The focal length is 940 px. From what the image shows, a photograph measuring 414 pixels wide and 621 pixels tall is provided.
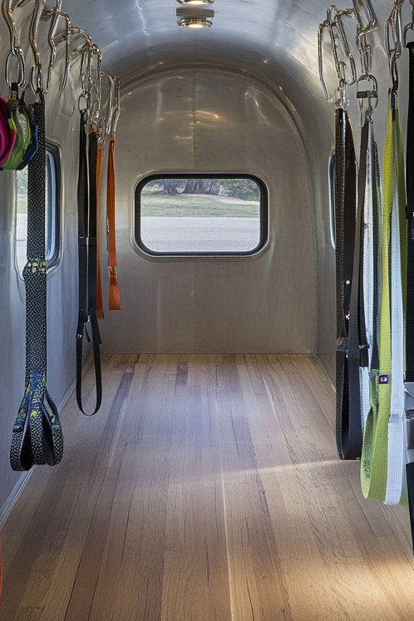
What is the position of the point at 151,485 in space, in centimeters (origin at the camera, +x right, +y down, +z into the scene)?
(-28, 88, 486)

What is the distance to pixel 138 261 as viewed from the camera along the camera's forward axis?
8318 mm

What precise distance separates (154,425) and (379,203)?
2636 mm

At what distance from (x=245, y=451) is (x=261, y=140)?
11.7ft

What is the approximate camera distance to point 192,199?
329 inches

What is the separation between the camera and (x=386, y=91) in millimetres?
4847

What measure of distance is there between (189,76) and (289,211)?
1.48 metres

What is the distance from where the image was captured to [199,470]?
5135 millimetres

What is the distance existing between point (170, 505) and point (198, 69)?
15.1 ft

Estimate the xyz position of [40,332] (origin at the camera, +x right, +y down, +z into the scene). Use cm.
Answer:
(-61, 8, 347)

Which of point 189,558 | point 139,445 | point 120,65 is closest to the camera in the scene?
point 189,558

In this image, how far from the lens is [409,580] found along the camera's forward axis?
3728 mm

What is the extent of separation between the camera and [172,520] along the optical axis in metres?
4.38

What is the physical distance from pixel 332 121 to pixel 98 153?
6.47 feet

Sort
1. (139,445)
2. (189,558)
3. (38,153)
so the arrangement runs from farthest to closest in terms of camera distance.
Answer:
1. (139,445)
2. (189,558)
3. (38,153)

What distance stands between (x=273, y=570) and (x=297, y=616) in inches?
16.0

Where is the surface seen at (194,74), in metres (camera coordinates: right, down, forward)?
(-0.10, -2.06, 8.09)

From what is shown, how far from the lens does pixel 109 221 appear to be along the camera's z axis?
643 cm

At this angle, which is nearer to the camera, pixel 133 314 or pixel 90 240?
pixel 90 240

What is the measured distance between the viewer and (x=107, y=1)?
16.8ft

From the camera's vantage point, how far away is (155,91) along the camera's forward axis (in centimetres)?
812

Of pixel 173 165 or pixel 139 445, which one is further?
pixel 173 165

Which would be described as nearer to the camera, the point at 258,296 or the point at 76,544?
the point at 76,544
